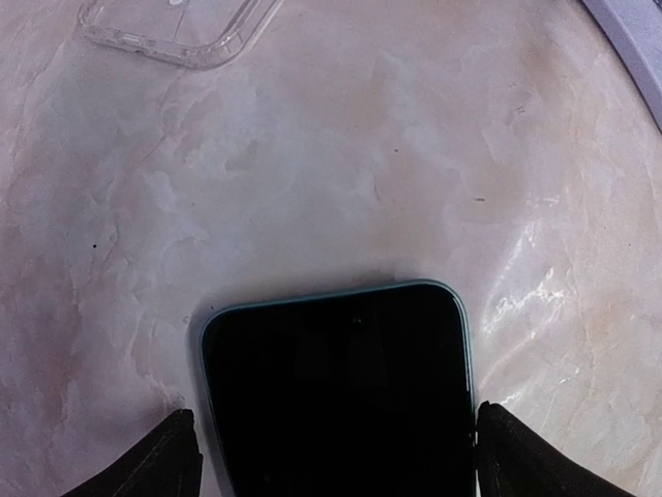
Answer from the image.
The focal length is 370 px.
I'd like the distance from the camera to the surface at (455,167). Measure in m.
0.104 m
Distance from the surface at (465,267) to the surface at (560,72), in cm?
8.5 cm
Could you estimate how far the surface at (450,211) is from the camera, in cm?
10.3 cm
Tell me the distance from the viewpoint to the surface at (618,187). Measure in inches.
4.1 in
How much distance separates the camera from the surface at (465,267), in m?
0.102 m
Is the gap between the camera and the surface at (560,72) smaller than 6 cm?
no
